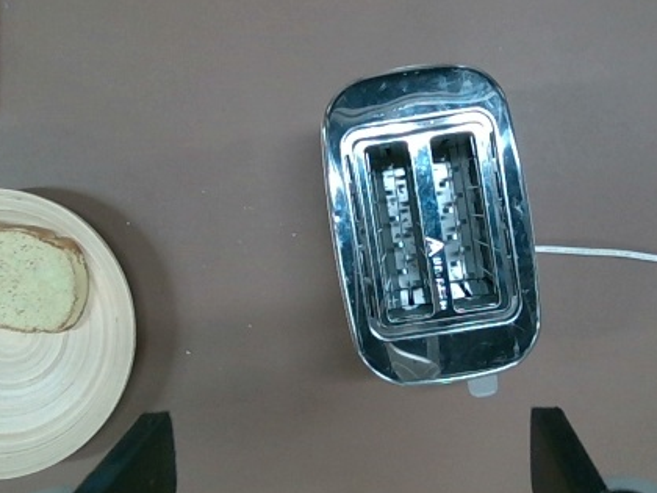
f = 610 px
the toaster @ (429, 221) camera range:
0.472 meters
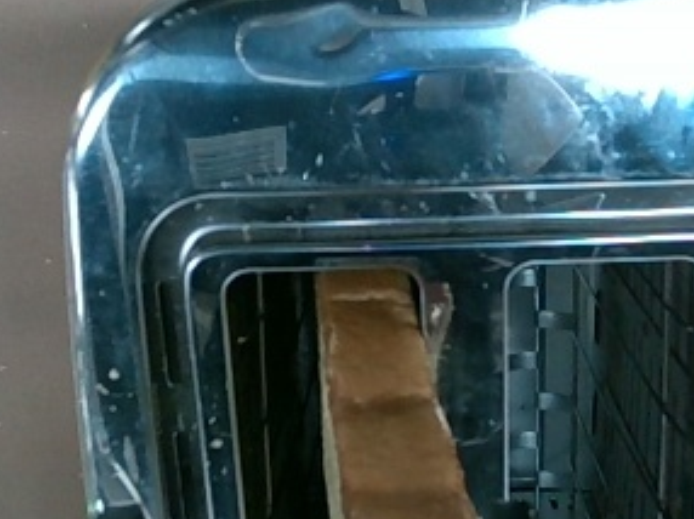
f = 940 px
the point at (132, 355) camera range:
0.180 meters
